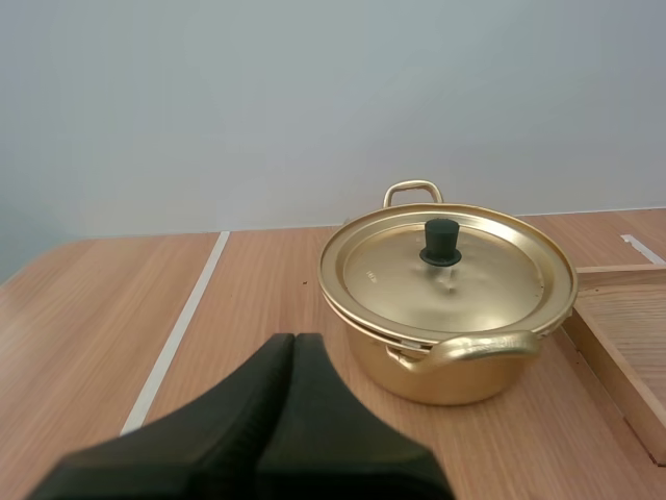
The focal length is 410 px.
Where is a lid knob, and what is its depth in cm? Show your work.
Position in the image: (440, 252)
Opposite edges: (440, 219), (440, 266)
Size in the image = 266 - 219 = 47 px
Real size ≈ 3.2 cm
Depth = focal length · real size / size in the image = 410 · 3.2 / 47 = 27.9 cm
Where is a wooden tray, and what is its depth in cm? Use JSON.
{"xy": [616, 327], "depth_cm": 30.4}
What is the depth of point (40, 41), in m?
0.38
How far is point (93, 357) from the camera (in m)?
0.32
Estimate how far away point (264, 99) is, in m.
0.41
